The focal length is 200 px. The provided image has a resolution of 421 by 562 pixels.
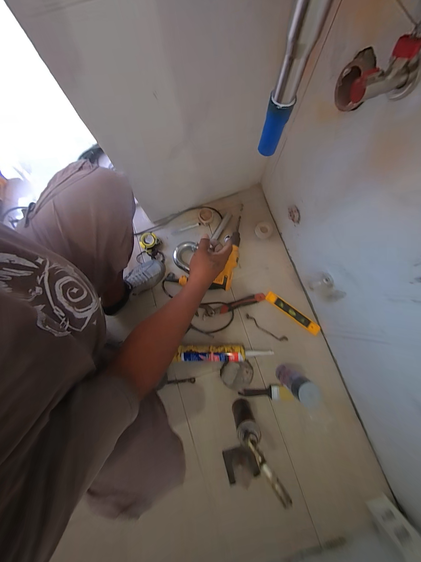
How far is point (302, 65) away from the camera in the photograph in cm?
24.0

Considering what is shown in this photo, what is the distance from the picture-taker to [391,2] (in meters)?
0.276

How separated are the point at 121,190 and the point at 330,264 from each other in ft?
1.902

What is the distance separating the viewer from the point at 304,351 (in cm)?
73.3

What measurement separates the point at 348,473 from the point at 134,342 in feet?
2.976

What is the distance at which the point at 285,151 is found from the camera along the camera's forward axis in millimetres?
609

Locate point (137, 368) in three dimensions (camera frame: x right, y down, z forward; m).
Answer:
(-0.124, 0.148, 0.338)

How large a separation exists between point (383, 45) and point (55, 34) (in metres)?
0.488

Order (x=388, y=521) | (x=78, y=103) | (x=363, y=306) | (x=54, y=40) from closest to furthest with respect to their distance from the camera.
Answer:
(x=54, y=40) → (x=78, y=103) → (x=363, y=306) → (x=388, y=521)

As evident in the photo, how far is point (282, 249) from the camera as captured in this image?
0.809m

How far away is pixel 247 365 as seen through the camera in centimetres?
71.8

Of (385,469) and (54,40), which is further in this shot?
(385,469)

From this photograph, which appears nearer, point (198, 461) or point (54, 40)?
point (54, 40)

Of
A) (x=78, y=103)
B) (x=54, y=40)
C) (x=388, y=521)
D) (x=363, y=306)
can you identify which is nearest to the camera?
(x=54, y=40)

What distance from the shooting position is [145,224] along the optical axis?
2.708 ft

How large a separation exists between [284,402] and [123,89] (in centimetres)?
119.3

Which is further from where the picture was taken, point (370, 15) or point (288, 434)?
point (288, 434)

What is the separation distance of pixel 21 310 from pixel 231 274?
0.604 metres

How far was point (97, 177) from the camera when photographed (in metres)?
0.417

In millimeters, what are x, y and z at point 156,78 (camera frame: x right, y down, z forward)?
(-99, -375, 371)

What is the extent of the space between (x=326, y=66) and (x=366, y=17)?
0.299 feet

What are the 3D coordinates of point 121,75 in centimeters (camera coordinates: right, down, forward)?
(-15.7, -36.2, 35.3)

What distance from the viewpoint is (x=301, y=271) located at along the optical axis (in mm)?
752
